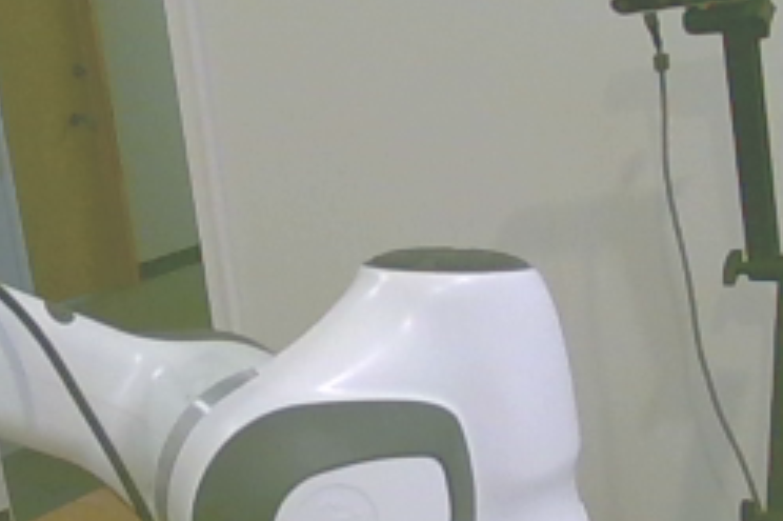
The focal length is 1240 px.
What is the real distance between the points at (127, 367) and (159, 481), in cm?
7.7
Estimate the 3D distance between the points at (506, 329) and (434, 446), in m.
0.06
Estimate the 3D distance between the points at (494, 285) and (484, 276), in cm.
0.6
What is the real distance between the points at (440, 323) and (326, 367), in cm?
4.6
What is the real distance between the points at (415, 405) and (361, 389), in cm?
2.1
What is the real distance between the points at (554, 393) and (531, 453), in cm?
2.5
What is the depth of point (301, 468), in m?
0.43
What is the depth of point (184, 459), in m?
0.46
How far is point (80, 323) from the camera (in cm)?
53.2
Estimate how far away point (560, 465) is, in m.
0.49
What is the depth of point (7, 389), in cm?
51.4
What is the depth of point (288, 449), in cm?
43.6
